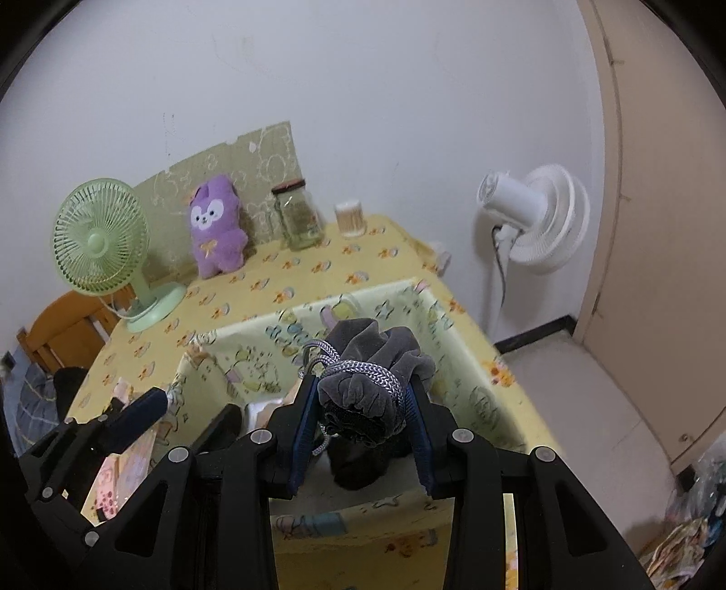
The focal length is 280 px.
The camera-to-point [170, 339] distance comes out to 15.5 inches.
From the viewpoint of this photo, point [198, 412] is 6.7 inches away.
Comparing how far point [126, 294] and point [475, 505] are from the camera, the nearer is point [475, 505].
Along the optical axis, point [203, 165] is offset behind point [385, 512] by 16.8 inches.
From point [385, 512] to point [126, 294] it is 33.8 inches.
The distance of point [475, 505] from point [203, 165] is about 28.3 inches.
